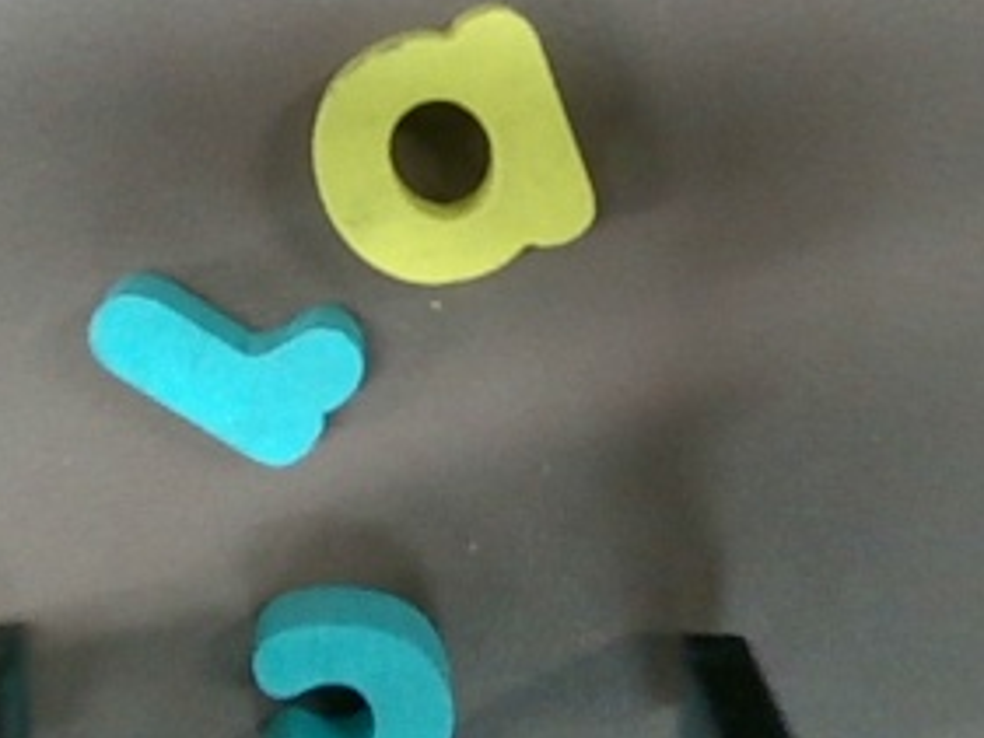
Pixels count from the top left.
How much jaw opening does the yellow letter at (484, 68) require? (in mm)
25 mm.
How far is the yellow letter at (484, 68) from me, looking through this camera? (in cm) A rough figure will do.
13 cm.
